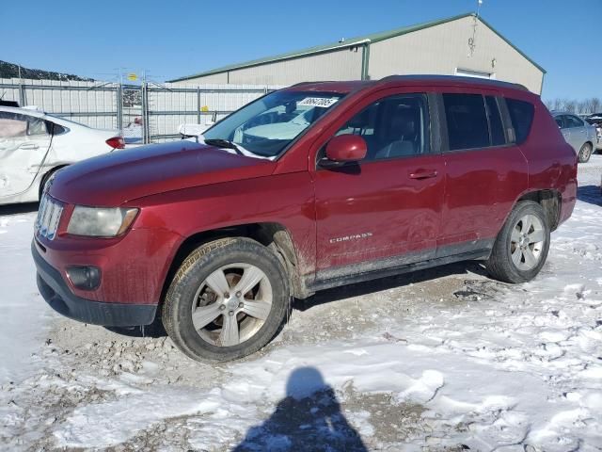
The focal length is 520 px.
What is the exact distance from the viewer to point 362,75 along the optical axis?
23922 millimetres

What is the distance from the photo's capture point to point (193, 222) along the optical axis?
9.98 ft

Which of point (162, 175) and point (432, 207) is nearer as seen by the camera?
point (162, 175)

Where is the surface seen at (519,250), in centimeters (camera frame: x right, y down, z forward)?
(206, 23, 491)

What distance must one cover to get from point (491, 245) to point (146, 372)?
3.14 m

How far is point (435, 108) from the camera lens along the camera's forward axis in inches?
165

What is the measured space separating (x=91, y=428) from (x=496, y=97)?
4128 mm

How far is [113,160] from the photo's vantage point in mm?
3629

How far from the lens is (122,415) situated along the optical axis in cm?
277

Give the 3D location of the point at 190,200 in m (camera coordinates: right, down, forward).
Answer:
(-0.64, -0.15, 3.04)

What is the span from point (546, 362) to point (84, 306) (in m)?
2.93

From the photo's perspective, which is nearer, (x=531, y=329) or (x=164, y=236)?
(x=164, y=236)

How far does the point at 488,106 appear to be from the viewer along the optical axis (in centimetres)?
464

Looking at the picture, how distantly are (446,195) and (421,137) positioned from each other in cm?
49

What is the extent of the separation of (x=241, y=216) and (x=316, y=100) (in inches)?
51.8

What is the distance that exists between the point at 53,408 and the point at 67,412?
102 millimetres

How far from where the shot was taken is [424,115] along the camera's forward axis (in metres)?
4.15

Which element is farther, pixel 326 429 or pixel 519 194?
pixel 519 194

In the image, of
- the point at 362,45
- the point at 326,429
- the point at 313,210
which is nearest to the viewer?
the point at 326,429

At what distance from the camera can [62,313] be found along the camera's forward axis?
3188 millimetres

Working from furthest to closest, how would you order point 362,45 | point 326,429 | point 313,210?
point 362,45, point 313,210, point 326,429

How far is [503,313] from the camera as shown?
4.27 meters

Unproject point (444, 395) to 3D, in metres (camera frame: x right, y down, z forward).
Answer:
(0.83, 0.98, 3.02)
